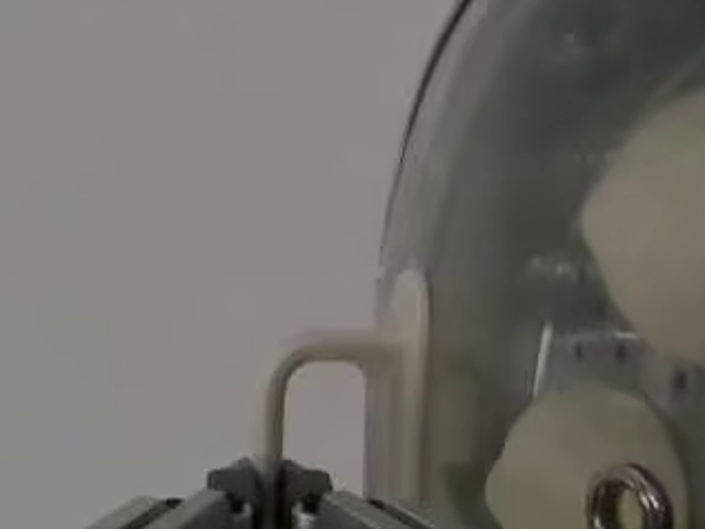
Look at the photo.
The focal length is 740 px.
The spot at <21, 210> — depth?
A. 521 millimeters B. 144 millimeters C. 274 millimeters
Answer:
A
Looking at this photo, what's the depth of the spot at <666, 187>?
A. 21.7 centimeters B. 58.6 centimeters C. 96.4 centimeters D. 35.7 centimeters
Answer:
A
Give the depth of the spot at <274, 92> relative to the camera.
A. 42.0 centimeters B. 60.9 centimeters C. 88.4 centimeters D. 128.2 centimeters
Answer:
B
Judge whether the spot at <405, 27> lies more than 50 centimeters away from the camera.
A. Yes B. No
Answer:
A
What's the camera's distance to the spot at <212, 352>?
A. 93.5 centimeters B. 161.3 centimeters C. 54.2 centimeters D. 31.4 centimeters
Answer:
C
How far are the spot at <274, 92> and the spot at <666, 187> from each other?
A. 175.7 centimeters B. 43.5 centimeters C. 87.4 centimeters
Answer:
B
